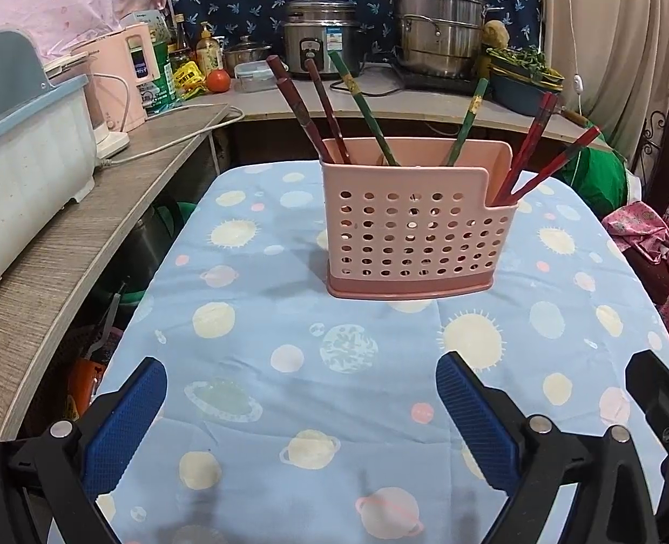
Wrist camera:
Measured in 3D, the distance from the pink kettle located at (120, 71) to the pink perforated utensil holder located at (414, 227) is 0.69 m.
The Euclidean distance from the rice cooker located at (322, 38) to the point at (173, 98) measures 0.46 m.
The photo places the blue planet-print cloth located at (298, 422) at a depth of 0.25 m.
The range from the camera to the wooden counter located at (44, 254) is 0.29 m.
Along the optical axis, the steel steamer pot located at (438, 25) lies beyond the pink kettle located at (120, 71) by 0.17 m.
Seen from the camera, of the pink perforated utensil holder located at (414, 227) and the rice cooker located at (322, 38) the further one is the rice cooker.
